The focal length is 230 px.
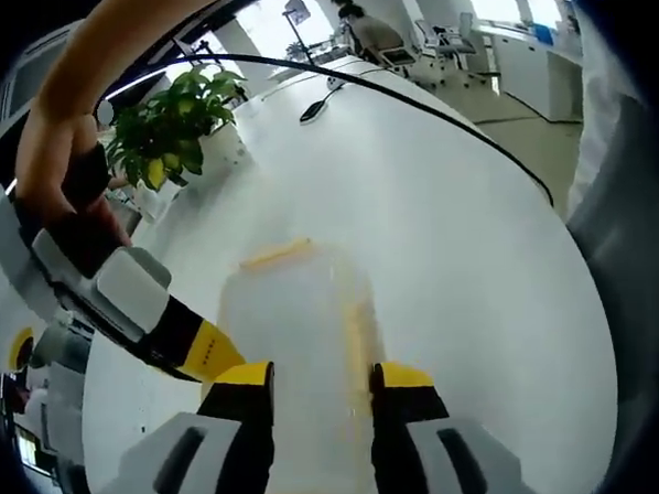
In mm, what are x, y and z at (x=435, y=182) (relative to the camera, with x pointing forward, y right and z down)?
(256, 129, -79)

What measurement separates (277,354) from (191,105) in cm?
49.9

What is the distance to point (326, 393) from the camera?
0.522 ft

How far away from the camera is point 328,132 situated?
44.6 centimetres

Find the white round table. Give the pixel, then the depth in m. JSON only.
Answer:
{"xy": [461, 237], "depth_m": 0.202}

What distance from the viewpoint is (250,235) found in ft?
1.11

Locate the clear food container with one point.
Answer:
(295,347)

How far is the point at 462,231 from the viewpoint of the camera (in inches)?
8.10

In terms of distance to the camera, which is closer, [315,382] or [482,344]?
[482,344]

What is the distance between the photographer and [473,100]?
1.74 metres

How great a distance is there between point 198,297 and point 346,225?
24.1 centimetres

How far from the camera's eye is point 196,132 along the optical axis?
0.42m

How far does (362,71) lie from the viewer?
73.9 centimetres

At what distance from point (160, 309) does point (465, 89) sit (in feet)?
10.29

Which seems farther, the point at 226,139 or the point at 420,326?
the point at 226,139

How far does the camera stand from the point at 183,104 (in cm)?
34.9

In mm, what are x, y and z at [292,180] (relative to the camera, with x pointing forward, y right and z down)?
(382, -62, -114)

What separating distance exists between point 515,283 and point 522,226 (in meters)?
0.07

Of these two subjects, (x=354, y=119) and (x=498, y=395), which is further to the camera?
(x=354, y=119)
